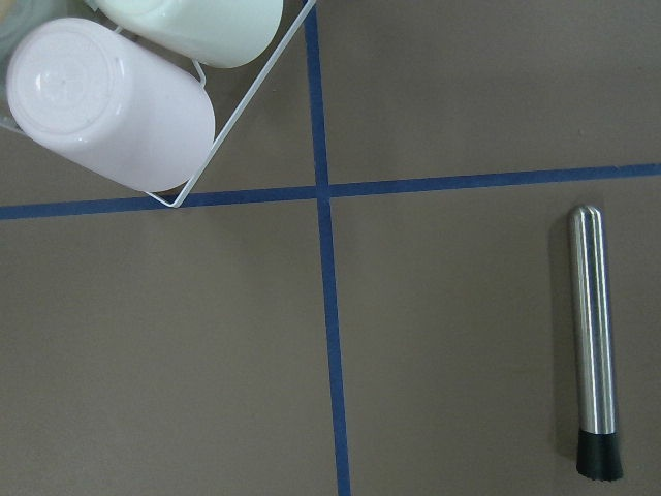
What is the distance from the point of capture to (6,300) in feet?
1.181

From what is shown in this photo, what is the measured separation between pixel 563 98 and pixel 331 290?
0.780ft

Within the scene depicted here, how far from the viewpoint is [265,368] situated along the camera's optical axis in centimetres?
37.2

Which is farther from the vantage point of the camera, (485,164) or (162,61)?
(485,164)

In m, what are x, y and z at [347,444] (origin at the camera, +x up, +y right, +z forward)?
(-0.152, 0.013, 0.377)

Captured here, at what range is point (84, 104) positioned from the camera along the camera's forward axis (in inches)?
7.86

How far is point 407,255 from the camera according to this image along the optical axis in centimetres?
37.6

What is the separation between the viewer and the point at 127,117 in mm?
208

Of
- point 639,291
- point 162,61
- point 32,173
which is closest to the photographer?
point 162,61

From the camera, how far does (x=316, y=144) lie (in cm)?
36.9

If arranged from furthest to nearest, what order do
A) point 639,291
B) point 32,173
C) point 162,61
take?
point 639,291
point 32,173
point 162,61

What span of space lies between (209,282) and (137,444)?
136 mm

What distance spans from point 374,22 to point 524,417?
333 millimetres

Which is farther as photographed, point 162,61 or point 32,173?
point 32,173

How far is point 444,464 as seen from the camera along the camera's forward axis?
38.2 centimetres

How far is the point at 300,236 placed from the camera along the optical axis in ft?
1.216

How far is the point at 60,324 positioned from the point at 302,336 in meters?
0.183

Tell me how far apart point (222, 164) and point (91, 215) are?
105 mm

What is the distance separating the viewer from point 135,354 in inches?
14.41

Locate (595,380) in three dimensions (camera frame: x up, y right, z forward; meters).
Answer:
(-0.102, 0.207, 0.375)

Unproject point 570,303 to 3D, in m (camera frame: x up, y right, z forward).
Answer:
(-0.042, 0.192, 0.385)

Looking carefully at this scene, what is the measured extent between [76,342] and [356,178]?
0.247 m
